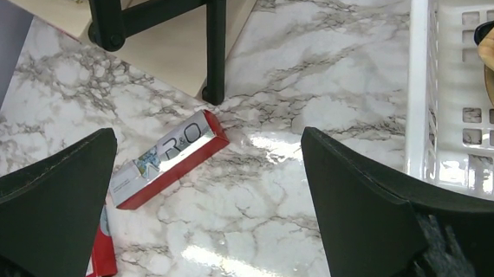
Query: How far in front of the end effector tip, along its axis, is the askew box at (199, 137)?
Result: 16.0 cm
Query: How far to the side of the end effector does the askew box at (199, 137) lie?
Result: left: 2.0 cm
